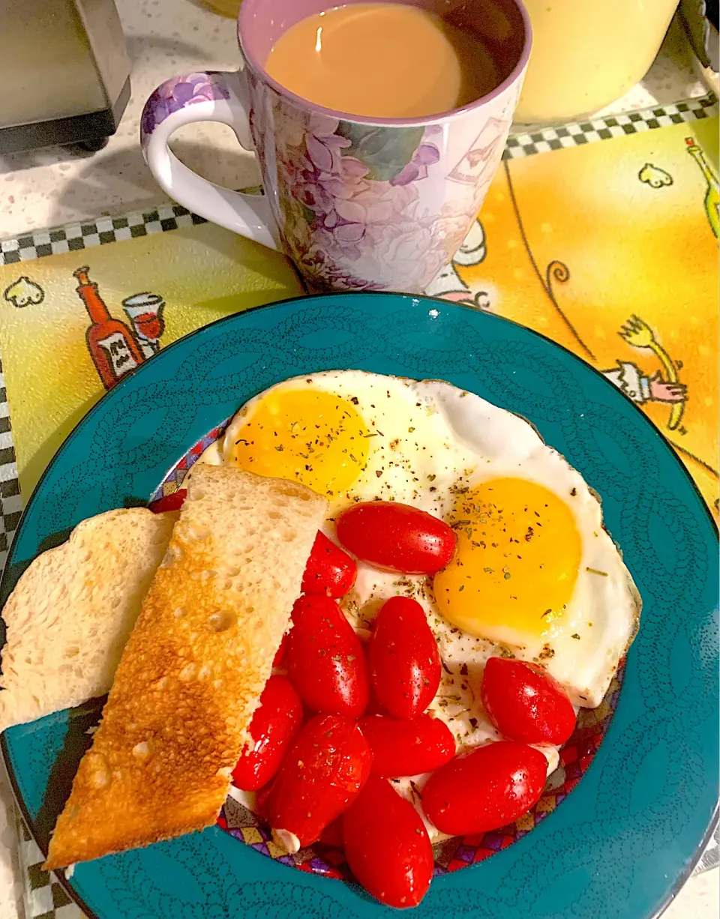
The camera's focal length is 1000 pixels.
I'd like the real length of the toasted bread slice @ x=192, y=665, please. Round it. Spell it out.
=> thirteen centimetres
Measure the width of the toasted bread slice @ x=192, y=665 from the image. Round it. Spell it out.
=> four centimetres
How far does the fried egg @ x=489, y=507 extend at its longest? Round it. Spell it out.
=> fifteen centimetres
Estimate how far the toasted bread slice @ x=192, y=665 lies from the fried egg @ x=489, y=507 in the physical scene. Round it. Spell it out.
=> eleven centimetres
